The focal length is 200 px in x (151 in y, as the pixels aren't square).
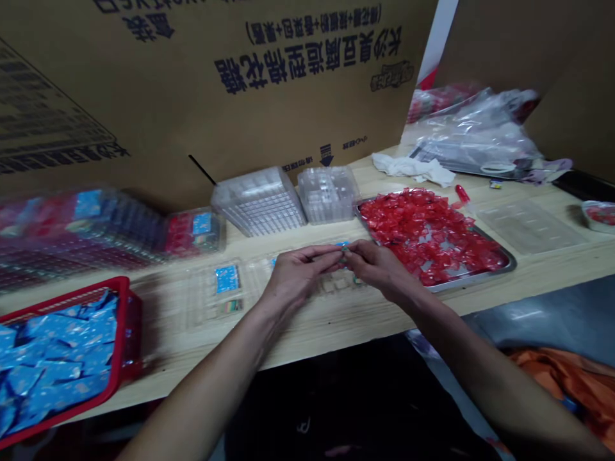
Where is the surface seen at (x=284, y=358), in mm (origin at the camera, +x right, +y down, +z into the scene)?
(-33, 245, 293)

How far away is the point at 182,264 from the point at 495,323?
4.106 ft

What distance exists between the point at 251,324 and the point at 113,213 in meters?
0.369

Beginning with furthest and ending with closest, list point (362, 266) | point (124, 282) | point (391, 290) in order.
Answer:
point (124, 282) > point (362, 266) > point (391, 290)

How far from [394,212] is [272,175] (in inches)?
10.82

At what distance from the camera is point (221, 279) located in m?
0.408

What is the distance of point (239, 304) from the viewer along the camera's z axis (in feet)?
1.191

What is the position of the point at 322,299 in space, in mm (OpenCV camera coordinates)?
(27, 158, 349)

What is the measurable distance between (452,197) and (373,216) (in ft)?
0.745

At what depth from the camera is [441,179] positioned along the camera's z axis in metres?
0.503

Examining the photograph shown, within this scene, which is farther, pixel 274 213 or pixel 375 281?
pixel 274 213

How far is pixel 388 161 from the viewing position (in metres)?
0.574

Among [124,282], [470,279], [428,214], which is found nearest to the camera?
[470,279]

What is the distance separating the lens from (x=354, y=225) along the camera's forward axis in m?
0.459

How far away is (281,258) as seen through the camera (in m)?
0.290

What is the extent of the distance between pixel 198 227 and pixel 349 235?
33.9 cm

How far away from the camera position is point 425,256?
1.222ft

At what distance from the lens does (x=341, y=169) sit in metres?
0.481

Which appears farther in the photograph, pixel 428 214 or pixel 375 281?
pixel 428 214

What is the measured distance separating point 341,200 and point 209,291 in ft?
1.150

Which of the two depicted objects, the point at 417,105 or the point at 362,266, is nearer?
the point at 362,266

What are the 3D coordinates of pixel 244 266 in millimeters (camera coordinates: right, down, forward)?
(-129, 99, 430)

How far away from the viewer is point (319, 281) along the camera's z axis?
368mm
